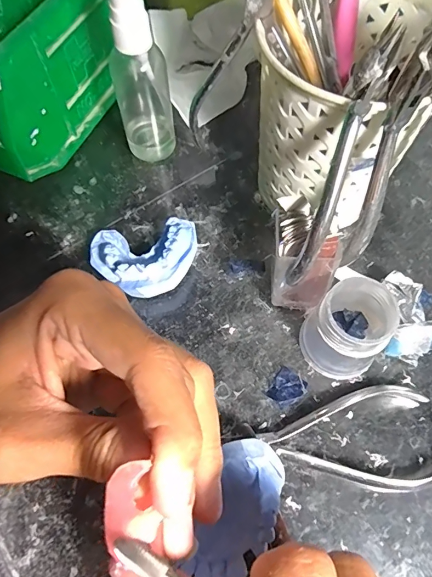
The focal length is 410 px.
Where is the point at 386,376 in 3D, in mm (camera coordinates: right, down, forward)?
(100, 51, 233)

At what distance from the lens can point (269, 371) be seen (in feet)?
0.77

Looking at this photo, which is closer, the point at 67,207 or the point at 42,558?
the point at 42,558

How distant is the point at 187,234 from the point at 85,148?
11.9cm

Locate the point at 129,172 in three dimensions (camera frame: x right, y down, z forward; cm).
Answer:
(-6.2, -8.4, 29.9)

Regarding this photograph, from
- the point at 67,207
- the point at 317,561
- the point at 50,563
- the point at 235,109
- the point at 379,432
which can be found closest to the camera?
the point at 317,561

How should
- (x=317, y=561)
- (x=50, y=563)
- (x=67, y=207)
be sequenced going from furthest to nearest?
(x=67, y=207), (x=50, y=563), (x=317, y=561)

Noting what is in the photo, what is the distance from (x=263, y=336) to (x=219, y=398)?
1.79 inches

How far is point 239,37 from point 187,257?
12.0 centimetres

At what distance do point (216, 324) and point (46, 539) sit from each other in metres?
0.14

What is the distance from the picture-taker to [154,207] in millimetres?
286

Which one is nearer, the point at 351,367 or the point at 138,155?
the point at 351,367

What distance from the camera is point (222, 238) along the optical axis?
27.5cm

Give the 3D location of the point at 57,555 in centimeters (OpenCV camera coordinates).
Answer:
(-7.6, 12.8, 19.6)

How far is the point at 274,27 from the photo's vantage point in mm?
200

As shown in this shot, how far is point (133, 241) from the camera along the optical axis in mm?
273

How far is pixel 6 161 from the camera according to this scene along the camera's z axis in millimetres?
261

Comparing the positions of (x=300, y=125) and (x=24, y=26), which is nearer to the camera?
(x=300, y=125)

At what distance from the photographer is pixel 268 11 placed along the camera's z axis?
0.19m

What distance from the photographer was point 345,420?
22.3 centimetres

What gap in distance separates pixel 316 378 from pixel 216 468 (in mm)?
115

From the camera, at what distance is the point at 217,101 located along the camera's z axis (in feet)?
1.06

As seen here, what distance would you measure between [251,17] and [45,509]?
0.26 metres
